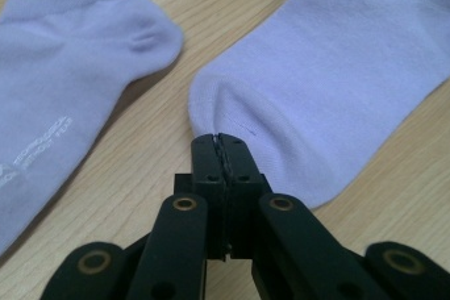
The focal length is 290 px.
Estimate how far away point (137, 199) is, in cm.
12.3
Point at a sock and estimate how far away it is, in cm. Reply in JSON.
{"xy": [316, 86], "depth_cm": 13.0}
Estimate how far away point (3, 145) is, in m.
0.12
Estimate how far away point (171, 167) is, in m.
0.13
